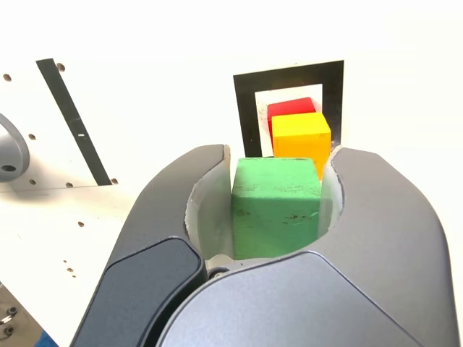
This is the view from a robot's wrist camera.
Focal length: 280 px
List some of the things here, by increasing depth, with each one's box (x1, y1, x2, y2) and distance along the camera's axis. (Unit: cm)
- yellow block: [272, 112, 331, 179]; 19.9 cm
- red block: [268, 98, 315, 145]; 25.0 cm

